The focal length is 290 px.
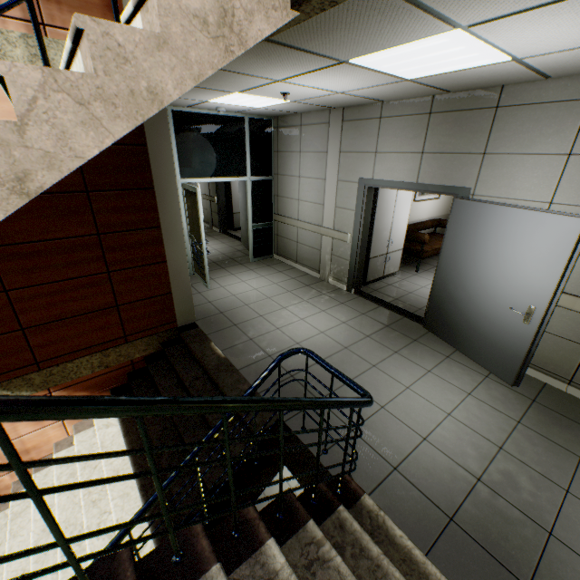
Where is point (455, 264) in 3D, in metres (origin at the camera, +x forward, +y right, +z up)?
(4.01, 2.29, 0.36)

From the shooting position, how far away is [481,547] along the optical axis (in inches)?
82.3

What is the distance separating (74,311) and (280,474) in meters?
3.50

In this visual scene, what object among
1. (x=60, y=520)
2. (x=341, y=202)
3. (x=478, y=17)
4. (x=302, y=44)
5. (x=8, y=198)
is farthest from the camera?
(x=341, y=202)

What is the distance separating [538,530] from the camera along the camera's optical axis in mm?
2193

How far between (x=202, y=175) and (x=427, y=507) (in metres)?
6.26

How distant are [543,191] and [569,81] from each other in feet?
3.42

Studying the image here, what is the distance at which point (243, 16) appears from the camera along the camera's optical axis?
4.42ft

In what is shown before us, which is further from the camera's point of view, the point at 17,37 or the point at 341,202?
the point at 341,202

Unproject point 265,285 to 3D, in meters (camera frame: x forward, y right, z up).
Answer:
(6.16, -0.53, 0.09)

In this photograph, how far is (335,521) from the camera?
1914 millimetres

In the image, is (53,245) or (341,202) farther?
(341,202)

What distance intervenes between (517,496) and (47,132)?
386 centimetres

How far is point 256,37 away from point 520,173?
344cm

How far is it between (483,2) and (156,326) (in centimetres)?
472

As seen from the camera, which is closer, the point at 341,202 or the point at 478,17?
the point at 478,17

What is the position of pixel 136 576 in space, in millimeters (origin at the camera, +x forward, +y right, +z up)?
(1120, -593, -1108)

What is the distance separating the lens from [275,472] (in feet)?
9.56

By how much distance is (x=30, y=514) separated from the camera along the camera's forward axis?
3.61 meters

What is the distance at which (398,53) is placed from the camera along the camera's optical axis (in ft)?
7.59

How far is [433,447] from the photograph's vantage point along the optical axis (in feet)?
9.21

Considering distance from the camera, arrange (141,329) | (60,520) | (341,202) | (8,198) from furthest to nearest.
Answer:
(341,202) → (141,329) → (60,520) → (8,198)

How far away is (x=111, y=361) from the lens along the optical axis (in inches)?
165
